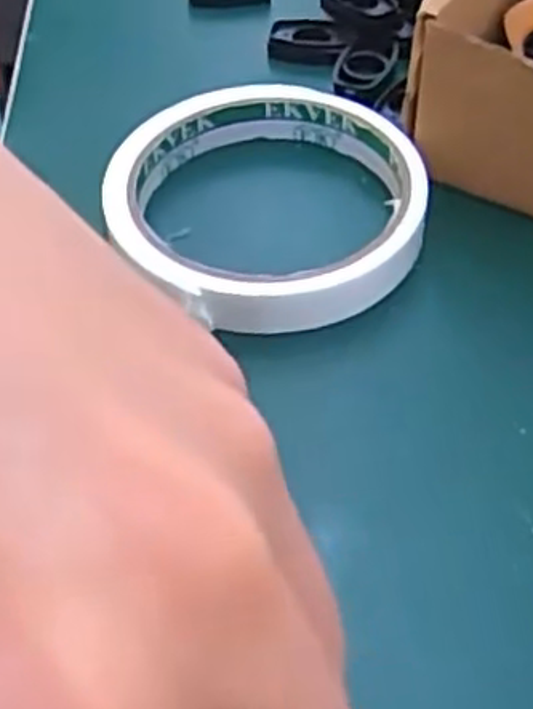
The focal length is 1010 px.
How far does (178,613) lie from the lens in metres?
0.106

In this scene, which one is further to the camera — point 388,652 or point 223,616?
point 388,652

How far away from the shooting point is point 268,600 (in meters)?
0.116

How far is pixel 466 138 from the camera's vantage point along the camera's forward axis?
289 millimetres

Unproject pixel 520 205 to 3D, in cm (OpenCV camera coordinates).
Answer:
(7.4, -4.4, 29.3)

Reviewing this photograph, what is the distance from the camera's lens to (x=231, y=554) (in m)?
0.110

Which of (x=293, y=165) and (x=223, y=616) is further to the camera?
(x=293, y=165)

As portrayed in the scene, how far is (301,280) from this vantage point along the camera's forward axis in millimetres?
262

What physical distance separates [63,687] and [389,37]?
0.942 ft

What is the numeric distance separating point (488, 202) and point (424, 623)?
0.440 feet

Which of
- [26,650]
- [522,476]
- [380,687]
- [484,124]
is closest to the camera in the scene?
[26,650]

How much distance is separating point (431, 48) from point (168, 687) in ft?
0.697

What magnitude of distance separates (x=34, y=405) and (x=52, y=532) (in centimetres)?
1.3

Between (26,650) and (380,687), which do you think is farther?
(380,687)

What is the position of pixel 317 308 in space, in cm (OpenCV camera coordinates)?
(1.3, -1.3, 26.5)

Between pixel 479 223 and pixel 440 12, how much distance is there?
0.211 feet

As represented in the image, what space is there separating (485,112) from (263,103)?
0.073 m

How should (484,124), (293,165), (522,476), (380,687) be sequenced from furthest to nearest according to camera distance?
(293,165) > (484,124) > (522,476) > (380,687)

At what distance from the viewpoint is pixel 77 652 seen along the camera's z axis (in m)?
0.101

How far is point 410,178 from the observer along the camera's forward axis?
289 millimetres

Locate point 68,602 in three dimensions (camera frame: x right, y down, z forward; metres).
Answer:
(-0.019, 0.023, 0.102)

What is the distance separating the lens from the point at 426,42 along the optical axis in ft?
0.902

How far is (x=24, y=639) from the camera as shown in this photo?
0.100 m
